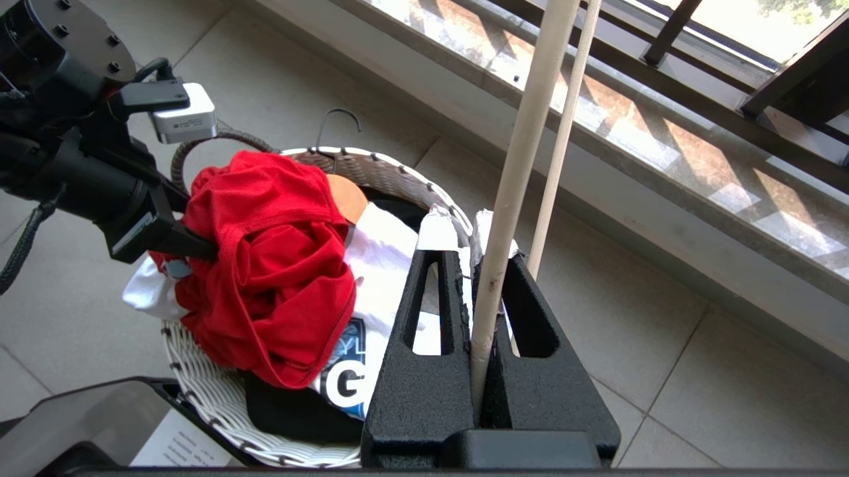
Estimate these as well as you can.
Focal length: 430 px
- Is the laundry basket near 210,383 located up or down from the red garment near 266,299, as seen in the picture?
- down
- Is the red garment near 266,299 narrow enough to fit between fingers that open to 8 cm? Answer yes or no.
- no
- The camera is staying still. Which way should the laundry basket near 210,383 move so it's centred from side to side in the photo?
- right
